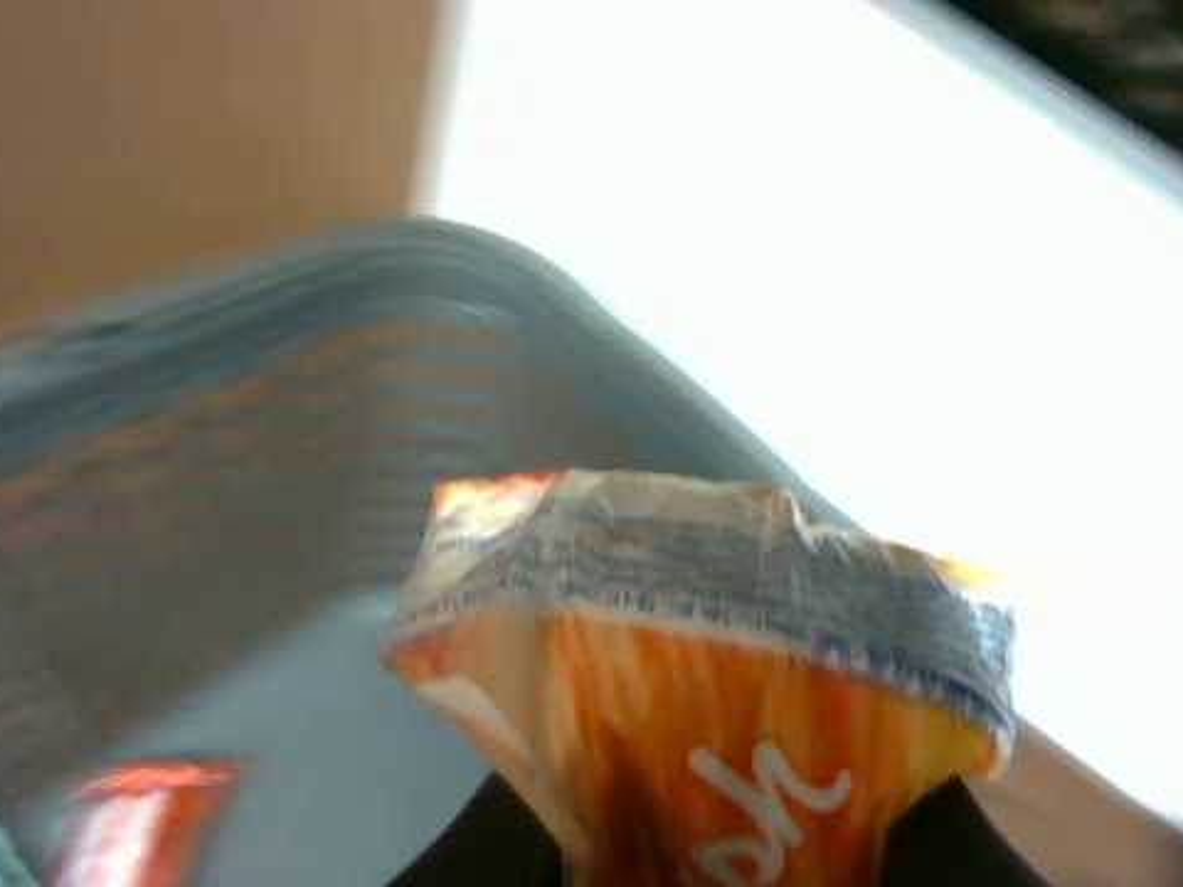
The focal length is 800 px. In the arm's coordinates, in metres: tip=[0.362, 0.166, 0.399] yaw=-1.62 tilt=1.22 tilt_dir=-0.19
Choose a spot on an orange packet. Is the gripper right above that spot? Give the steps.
Orange packet: pixel (718, 668)
Going straight down, the gripper lands at: (689, 728)
Error right in the image ≈ -0.010 m, ignoring height (the point only appears right of the landing spot because of the viewpoint)
Error up in the image ≈ -0.008 m, ignoring height (the point only appears above the landing spot because of the viewpoint)
Image right, in the arm's axes = (cos(yaw), sin(yaw)) = (cos(-1.62), sin(-1.62)) = (-0.049, -0.999)
Image up, in the arm's axes = (-sin(yaw), cos(yaw)) = (0.999, -0.049)
Move = error right · image right + error up · image up = -0.010 · (-0.049, -0.999) + (-0.008) · (0.999, -0.049) = (-0.008, 0.010) m
Target = tip + move = (0.362, 0.166) + (-0.008, 0.010) = (0.354, 0.176) m
Distance to move = √((-0.008)² + 0.010²) = 0.013 m
Lined up (within 0.02 m)? 0.013 < 0.02, so yes
